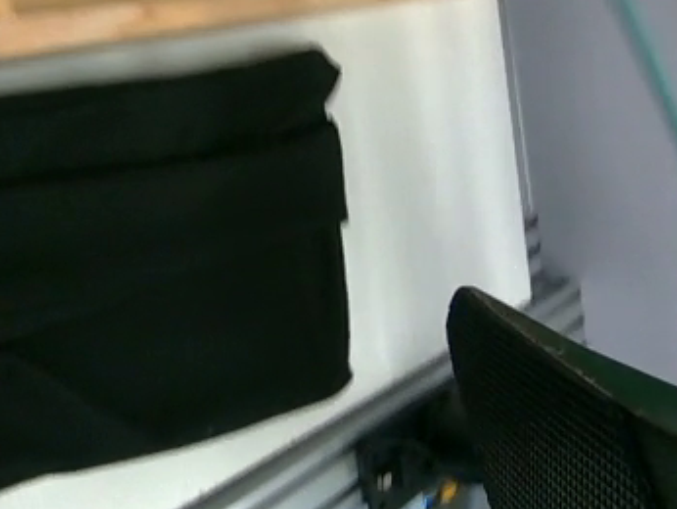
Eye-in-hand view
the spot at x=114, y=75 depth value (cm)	40.9
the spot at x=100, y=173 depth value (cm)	36.3
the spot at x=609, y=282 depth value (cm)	87.8
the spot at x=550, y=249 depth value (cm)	90.7
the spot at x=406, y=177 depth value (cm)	63.3
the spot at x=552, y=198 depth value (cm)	88.8
